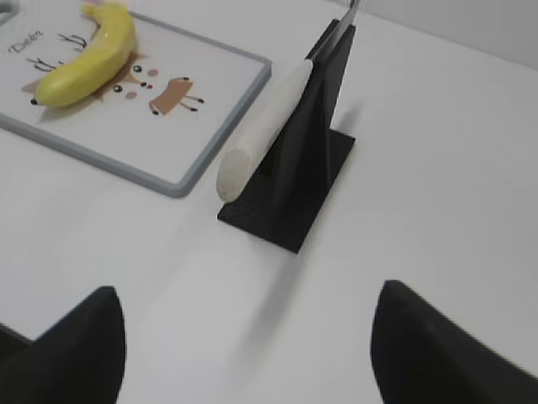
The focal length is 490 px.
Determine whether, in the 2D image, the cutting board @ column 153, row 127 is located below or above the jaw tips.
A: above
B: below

A: above

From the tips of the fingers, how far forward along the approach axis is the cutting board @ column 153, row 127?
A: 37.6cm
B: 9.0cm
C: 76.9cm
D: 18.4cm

A: 37.6cm

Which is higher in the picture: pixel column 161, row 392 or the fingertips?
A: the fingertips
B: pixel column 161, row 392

A: the fingertips

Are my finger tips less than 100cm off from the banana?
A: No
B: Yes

B: Yes

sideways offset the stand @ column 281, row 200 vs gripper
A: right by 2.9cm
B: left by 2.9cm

A: right by 2.9cm

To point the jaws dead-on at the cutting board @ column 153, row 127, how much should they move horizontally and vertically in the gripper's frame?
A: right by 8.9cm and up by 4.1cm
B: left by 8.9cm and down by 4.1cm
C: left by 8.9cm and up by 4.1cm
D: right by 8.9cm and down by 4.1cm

B: left by 8.9cm and down by 4.1cm

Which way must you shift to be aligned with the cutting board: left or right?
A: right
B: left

B: left

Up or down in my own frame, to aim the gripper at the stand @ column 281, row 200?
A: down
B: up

A: down

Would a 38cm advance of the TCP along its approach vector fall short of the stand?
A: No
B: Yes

A: No

